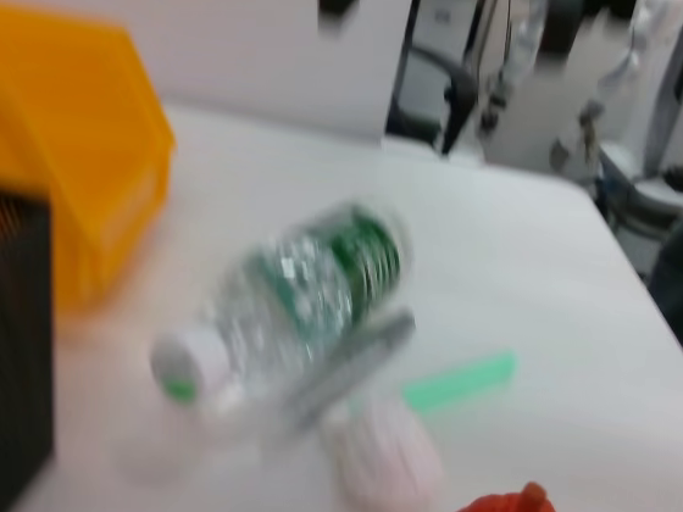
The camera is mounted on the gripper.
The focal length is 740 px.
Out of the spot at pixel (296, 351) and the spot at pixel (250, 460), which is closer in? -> the spot at pixel (250, 460)
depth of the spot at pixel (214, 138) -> 26in
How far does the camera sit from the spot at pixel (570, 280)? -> 21in
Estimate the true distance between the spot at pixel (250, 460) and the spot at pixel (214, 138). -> 15in
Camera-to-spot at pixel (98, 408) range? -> 13in
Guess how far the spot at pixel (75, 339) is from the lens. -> 14in
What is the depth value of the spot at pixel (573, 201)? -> 26in
